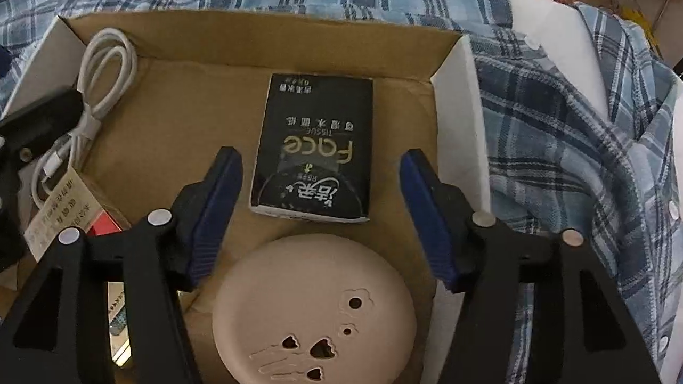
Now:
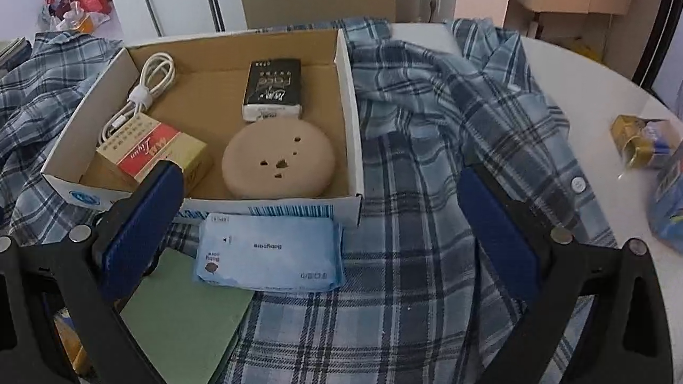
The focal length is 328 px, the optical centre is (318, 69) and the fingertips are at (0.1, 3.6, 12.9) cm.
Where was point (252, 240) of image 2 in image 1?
out of view
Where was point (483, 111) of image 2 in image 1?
[646, 290]
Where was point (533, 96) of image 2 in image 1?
out of view
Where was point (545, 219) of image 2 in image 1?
out of view
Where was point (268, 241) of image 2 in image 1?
out of view
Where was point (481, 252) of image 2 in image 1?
out of view
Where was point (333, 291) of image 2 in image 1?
out of view
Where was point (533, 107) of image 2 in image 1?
[678, 248]
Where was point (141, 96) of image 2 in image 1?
[80, 125]
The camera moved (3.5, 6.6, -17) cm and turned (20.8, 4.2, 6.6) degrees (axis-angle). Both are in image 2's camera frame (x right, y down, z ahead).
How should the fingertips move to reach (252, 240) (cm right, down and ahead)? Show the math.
In image 1: out of view, so can't triangulate
Depth by eye ≈ 15.2 cm
Right of the camera ≈ -3.4 cm
Down from the camera ≈ 8.9 cm
Offset = (right, down, depth) - fingertips = (-3.4, 8.9, 15.2) - (0.1, 3.6, 12.9) = (-3.5, 5.3, 2.3) cm
Would closing now pinch that exact spot? no
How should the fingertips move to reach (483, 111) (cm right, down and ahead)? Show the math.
In image 1: (646, 290)
Lens distortion: too large to triangulate
Depth by eye ≈ 20.4 cm
Right of the camera ≈ 11.4 cm
Down from the camera ≈ 2.9 cm
Offset = (right, down, depth) - fingertips = (11.4, 2.9, 20.4) - (0.1, 3.6, 12.9) = (11.3, -0.7, 7.5) cm
Would closing now pinch that exact spot? no
